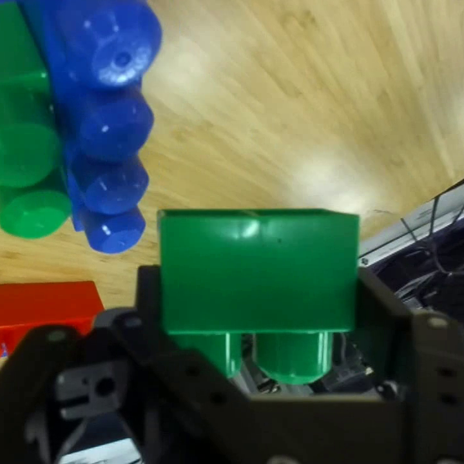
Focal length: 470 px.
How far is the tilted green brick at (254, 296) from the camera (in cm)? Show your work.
Real span ≈ 6.0 cm
Edges: (162, 296), (355, 296)
Span in pixels = 355 − 162 = 193 px
Distance from the camera = focal length × real span ÷ span in pixels = 470 × 6.0 ÷ 193 = 14.6 cm
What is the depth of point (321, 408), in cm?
9.4
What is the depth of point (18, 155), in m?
0.144
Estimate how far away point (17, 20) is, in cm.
15.4
